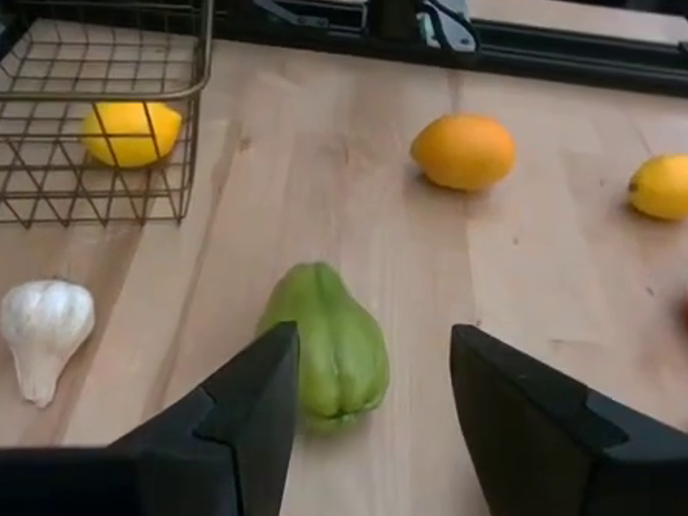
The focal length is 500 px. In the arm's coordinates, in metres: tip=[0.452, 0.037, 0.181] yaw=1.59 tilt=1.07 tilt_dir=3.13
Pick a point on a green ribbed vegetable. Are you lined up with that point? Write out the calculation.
Green ribbed vegetable: pixel (326, 346)
Going straight down, the gripper lands: below the image
Gap right in the image ≈ -0.007 m
Gap up in the image ≈ 0.072 m
Image right, in the arm's axes = (cos(yaw), sin(yaw)) = (cos(1.59), sin(1.59)) = (-0.019, 1.000)
Image up, in the arm's axes = (-sin(yaw), cos(yaw)) = (-1.000, -0.019)
Move = gap right · image right + gap up · image up = -0.007 · (-0.019, 1.000) + 0.072 · (-1.000, -0.019) = (-0.072, -0.008) m
Target = tip + move = (0.452, 0.037) + (-0.072, -0.008) = (0.380, 0.029) m
Distance to move = √((-0.072)² + (-0.008)²) = 0.072 m
Lined up (within 0.02 m)? 0.072 ≥ 0.02, so no
